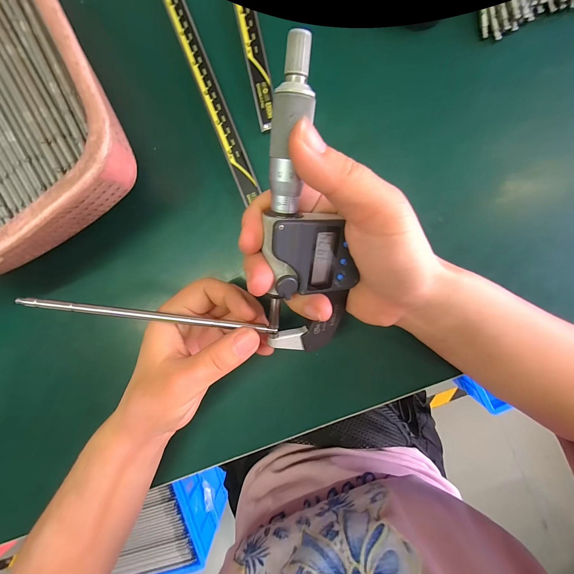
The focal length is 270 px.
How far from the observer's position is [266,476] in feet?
0.980

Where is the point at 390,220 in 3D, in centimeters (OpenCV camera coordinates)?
(4.5, -2.9, 11.6)

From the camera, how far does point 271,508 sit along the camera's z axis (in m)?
0.264

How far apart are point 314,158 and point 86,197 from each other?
17.5 centimetres

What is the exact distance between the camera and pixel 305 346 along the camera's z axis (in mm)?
180

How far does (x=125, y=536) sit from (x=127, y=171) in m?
0.291

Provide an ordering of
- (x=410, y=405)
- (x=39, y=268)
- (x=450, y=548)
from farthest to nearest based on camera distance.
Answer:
(x=410, y=405), (x=39, y=268), (x=450, y=548)

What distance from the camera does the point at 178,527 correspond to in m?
0.678

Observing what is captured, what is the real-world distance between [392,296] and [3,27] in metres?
0.315

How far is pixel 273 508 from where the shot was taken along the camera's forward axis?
0.863 ft

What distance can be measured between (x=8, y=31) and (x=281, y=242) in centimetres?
25.3

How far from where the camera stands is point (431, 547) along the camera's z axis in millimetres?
165

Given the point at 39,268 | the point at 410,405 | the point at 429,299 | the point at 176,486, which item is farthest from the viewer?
the point at 176,486

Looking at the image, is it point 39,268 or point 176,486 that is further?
point 176,486

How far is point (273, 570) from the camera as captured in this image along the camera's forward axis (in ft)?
0.615

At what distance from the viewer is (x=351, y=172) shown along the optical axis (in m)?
0.109

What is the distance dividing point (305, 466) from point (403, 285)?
0.815 feet

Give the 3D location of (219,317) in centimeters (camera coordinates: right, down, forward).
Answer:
(-5.0, 2.2, 19.7)

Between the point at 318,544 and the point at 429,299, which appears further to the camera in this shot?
the point at 318,544

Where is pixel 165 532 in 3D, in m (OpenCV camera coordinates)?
(-0.303, 0.615, 0.664)

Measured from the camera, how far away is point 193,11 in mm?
214

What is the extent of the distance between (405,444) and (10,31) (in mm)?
504

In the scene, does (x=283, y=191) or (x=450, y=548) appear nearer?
(x=283, y=191)
